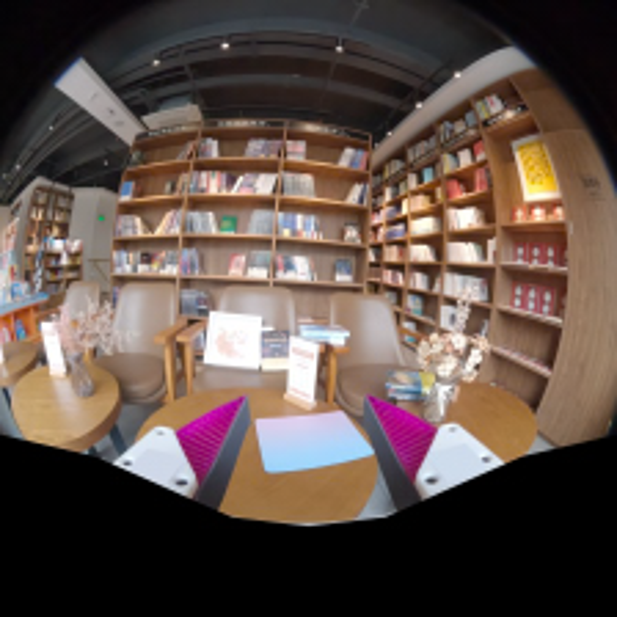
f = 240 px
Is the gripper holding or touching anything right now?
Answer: No, its fingers are open and nothing is held between them.
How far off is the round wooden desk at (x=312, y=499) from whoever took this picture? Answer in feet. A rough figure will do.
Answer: 1 ft.
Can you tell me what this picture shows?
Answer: It shows a wide-angle view of a bookshop or library seating area, with round wooden tables, padded chairs, dried flowers and tall shelves full of books, seen from behind a gripper with two magenta-lined fingers.
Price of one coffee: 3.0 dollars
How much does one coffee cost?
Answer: 3.0 dollars
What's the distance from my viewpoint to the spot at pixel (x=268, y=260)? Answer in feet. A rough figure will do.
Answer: 7 ft.
